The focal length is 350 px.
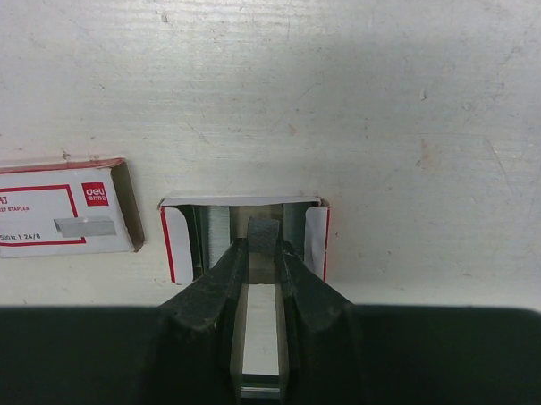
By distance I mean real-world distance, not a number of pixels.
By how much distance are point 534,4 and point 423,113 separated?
48 mm

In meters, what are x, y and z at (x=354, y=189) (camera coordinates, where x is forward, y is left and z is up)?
(0.147, -0.035, 0.005)

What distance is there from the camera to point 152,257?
6.48 inches

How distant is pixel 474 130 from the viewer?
0.444 feet

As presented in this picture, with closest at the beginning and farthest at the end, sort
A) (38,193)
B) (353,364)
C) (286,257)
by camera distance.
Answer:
(353,364) → (286,257) → (38,193)

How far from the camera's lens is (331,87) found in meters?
0.132

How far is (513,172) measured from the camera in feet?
0.463

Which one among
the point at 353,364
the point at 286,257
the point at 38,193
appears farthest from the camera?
the point at 38,193

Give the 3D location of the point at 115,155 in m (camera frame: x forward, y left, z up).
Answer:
(0.146, 0.065, 0.020)

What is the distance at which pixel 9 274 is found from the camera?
0.172 meters

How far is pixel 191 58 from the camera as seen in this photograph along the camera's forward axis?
0.427 ft

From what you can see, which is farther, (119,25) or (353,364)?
(119,25)

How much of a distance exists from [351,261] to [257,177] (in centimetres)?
5.8

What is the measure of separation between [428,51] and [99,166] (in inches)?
5.15

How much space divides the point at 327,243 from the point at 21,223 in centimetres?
13.2

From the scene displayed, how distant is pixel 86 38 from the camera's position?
0.129 meters

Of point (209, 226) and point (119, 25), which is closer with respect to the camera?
point (119, 25)

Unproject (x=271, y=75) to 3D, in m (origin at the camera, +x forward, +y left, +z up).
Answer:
(0.131, 0.000, 0.047)

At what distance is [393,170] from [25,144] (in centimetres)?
15.3

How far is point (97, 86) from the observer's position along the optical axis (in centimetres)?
13.6

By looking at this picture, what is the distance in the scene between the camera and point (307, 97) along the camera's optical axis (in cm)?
13.4

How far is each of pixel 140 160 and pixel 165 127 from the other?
0.061 ft

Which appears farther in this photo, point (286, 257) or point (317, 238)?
point (317, 238)
